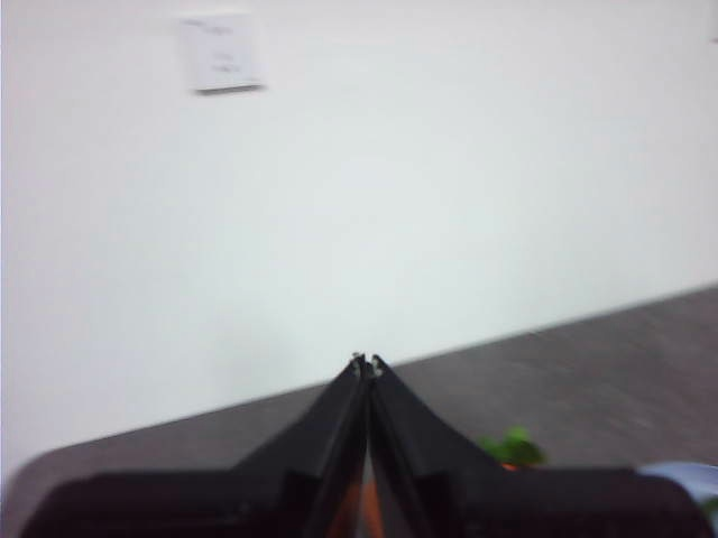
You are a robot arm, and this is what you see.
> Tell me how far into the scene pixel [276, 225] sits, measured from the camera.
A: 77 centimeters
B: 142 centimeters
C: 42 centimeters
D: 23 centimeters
A
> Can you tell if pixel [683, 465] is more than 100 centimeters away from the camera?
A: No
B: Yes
A
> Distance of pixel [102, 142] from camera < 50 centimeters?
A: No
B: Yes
A
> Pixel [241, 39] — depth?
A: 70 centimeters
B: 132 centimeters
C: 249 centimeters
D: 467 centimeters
A
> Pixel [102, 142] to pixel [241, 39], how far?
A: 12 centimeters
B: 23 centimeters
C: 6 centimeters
B
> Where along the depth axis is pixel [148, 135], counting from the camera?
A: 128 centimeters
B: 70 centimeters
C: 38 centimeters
B
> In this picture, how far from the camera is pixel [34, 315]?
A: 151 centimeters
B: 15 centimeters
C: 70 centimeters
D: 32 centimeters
C
